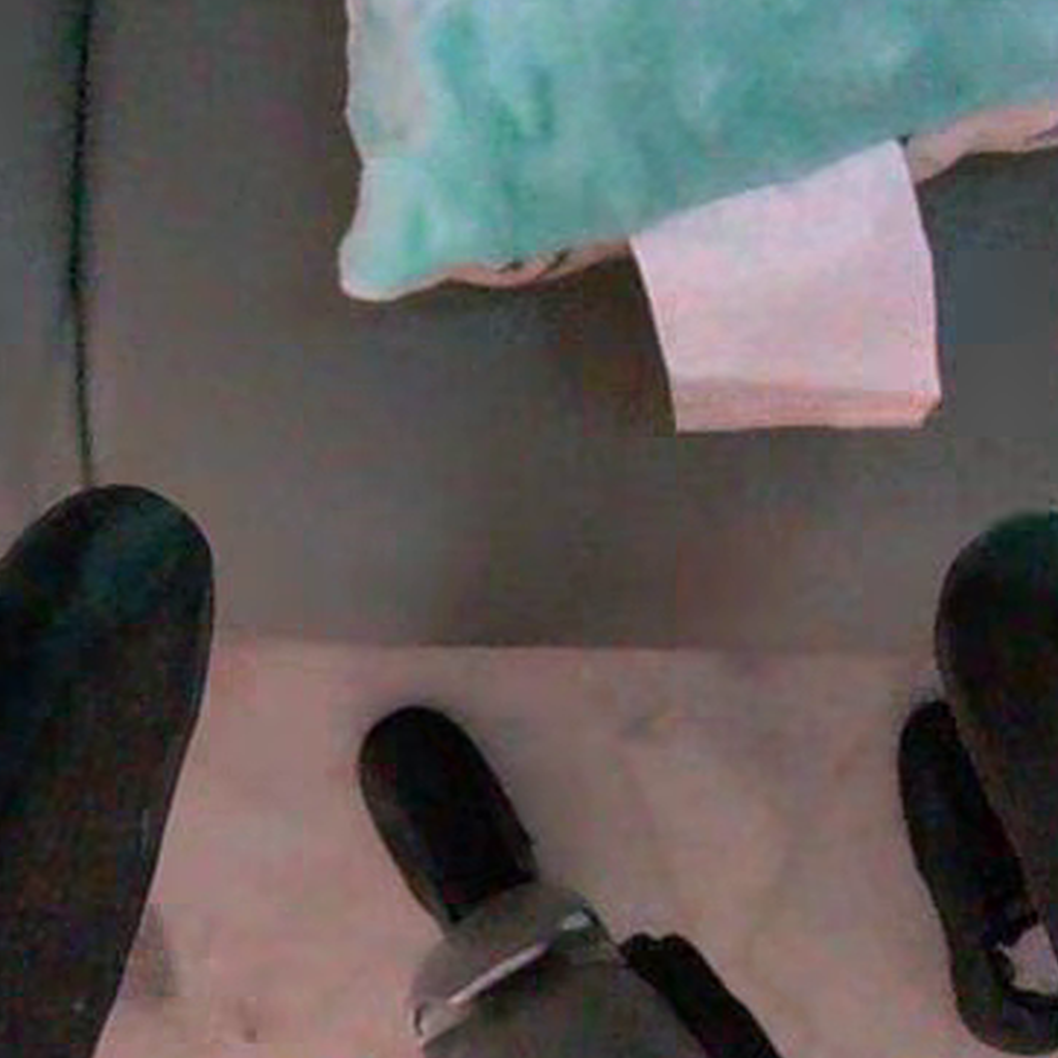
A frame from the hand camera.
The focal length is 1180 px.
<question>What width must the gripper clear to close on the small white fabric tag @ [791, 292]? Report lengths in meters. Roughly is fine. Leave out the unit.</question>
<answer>0.04</answer>
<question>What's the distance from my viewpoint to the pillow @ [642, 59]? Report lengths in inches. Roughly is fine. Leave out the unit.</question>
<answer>7</answer>
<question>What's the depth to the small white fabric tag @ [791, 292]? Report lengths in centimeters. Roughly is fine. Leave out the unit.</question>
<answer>18</answer>
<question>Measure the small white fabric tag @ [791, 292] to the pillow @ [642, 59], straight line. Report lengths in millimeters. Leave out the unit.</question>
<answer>41</answer>
